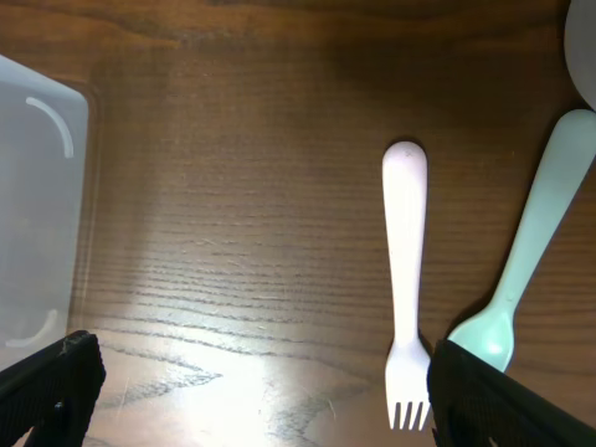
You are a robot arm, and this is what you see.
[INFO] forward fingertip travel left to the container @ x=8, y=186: 108 mm
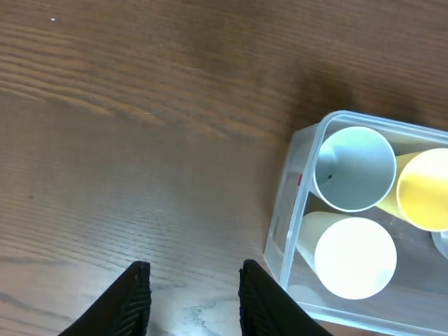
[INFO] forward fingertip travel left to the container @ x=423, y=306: 192 mm
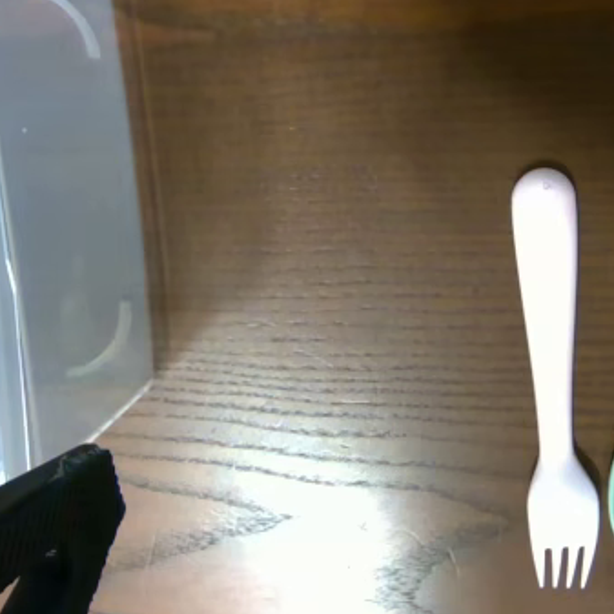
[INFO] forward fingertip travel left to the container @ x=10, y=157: 151 mm
